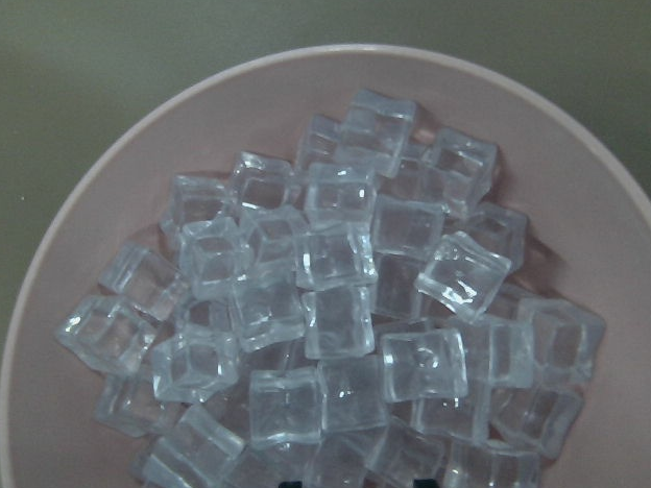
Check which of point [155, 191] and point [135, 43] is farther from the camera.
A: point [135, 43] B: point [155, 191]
A: point [135, 43]
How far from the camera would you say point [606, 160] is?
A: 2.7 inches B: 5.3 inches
B: 5.3 inches
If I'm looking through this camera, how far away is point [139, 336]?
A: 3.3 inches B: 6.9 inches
B: 6.9 inches
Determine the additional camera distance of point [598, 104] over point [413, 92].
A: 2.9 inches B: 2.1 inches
A: 2.9 inches
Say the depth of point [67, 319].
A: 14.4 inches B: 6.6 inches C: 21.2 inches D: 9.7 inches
B: 6.6 inches
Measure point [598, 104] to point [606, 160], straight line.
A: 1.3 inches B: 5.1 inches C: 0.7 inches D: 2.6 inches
B: 5.1 inches
